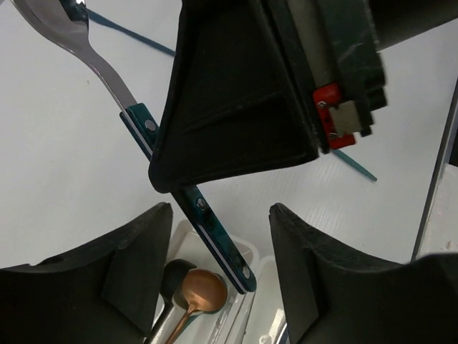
How far apart sideways are the gripper tips and the copper spoon @ column 204, row 290, and in what direction? I need it in meters. Count left as positive.
0.021
From the tips of the fingers, how far forward along the approach axis is the copper spoon @ column 204, row 290? I need it in meters.
0.007
